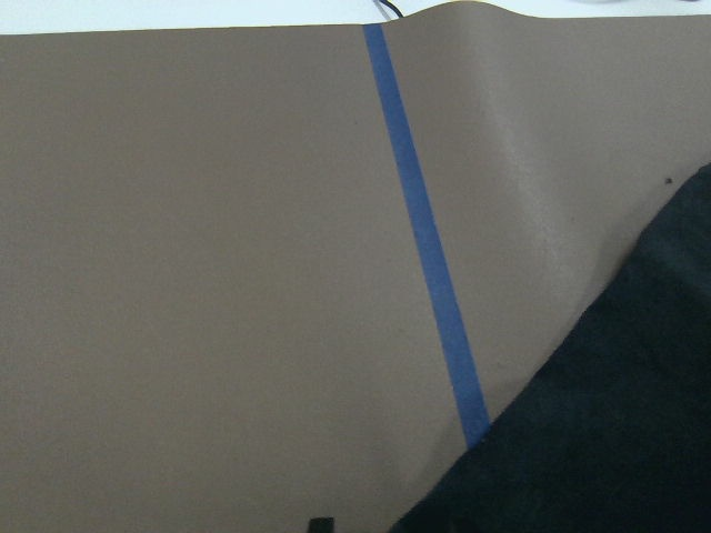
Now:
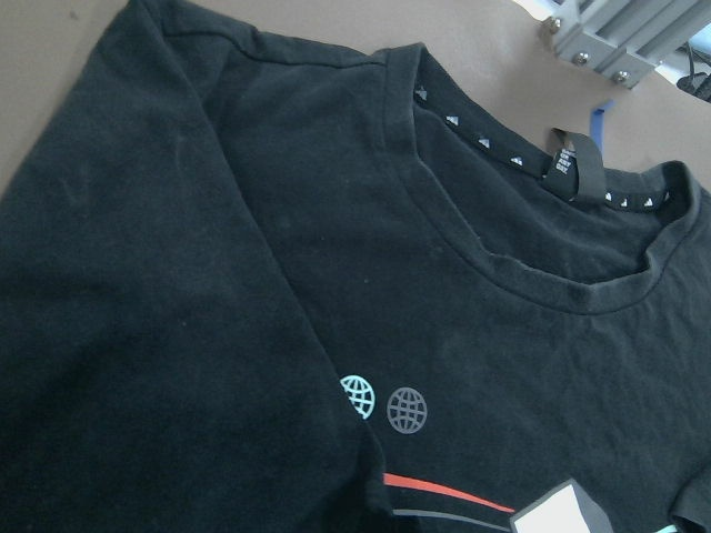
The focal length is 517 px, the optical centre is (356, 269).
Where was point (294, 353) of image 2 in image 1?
out of view
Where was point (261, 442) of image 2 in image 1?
out of view
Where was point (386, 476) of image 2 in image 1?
out of view
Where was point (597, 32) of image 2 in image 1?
out of view
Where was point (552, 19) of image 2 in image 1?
out of view
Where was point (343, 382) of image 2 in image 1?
out of view
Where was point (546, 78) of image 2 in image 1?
out of view
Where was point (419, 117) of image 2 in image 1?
out of view
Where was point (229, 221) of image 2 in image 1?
out of view
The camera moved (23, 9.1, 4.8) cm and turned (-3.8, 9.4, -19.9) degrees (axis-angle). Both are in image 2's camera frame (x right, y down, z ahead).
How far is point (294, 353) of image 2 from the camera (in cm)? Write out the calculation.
Match in image 1: out of view, so can't triangulate
Estimated depth ≈ 19.2 cm
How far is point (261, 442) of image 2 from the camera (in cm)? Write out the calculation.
Match in image 1: out of view, so can't triangulate
Estimated depth ≈ 17.6 cm
